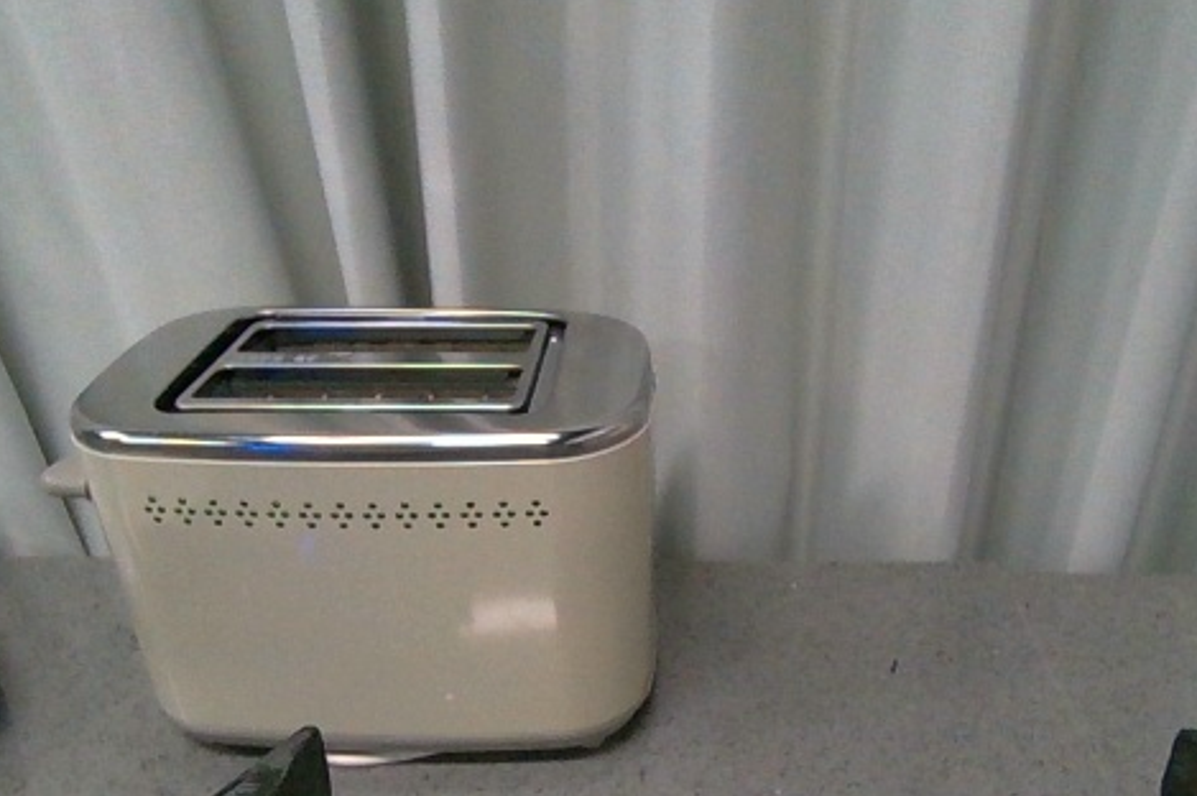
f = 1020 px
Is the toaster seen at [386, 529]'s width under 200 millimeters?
no

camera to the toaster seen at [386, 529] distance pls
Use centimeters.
42.4

